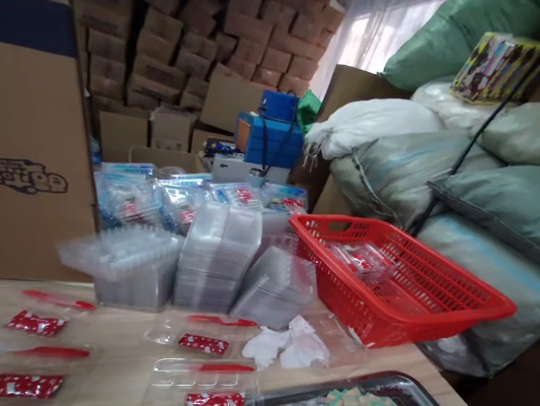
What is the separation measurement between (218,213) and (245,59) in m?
3.638

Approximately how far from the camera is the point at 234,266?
1.623 feet

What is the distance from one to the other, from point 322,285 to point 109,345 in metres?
0.404

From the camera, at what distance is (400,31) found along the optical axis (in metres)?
3.052

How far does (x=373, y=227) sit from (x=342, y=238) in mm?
109

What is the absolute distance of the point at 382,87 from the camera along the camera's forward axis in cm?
132.2

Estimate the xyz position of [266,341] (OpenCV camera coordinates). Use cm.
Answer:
(-0.6, 29.9, 47.7)

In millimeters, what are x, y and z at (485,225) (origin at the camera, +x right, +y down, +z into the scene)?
(505, 70, 728)

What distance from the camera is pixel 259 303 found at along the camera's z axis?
0.508m

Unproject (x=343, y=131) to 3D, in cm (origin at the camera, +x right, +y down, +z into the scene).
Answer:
(27.2, -32.8, 126.8)

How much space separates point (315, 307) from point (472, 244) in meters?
0.423

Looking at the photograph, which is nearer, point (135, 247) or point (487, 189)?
point (135, 247)

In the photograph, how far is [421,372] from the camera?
46.5 centimetres

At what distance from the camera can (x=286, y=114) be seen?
71.29 inches

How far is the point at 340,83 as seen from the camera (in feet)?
4.688

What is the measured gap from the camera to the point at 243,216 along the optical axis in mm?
577

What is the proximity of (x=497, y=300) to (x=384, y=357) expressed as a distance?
272 mm

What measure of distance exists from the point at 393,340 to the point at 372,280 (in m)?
0.272

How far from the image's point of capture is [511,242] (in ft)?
2.149
